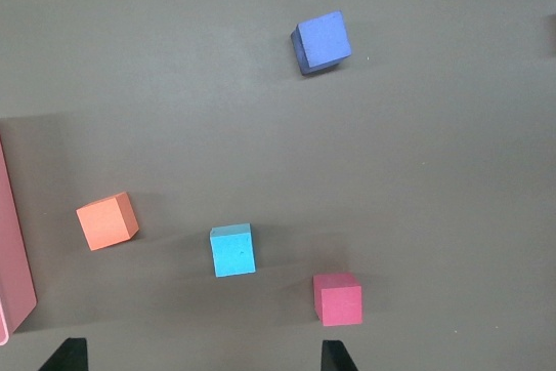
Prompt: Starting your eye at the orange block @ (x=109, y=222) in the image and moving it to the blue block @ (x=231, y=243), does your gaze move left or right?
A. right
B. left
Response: A. right

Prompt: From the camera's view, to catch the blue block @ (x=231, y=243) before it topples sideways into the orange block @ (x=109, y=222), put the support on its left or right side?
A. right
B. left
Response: B. left

